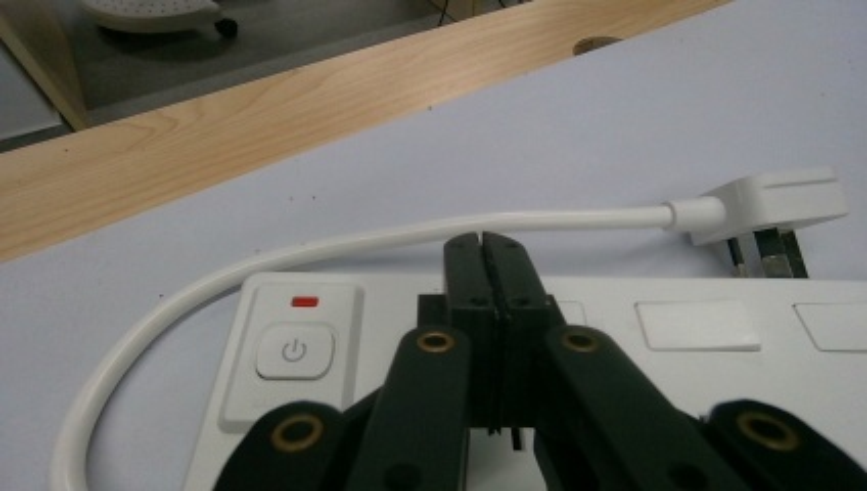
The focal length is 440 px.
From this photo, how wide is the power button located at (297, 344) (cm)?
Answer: about 1.7 cm
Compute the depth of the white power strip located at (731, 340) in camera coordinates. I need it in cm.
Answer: about 11.2 cm
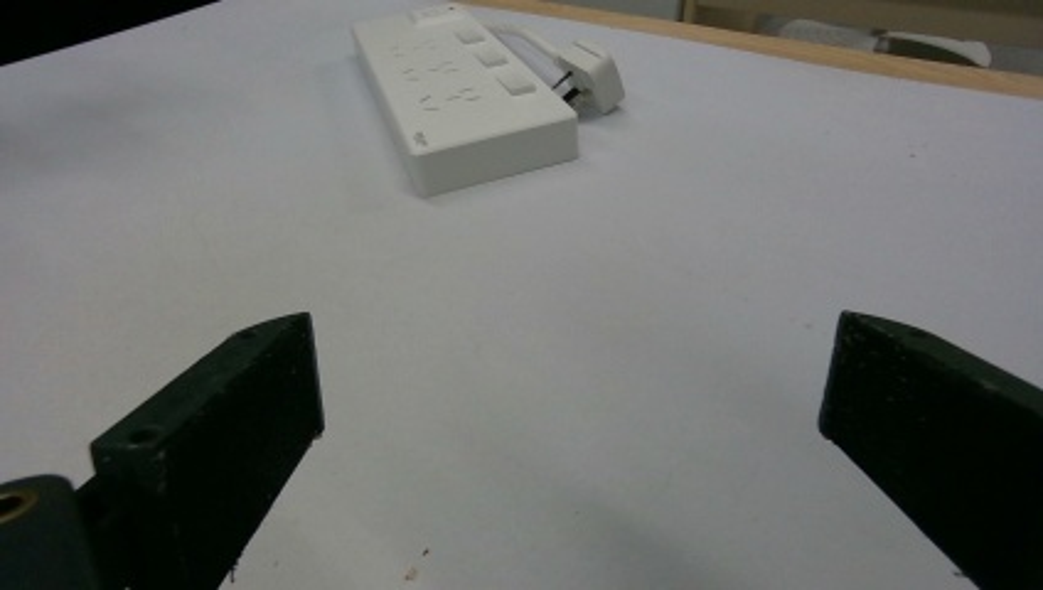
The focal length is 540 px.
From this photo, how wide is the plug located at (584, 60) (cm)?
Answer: about 2.5 cm
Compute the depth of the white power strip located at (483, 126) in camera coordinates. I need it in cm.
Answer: about 26.0 cm
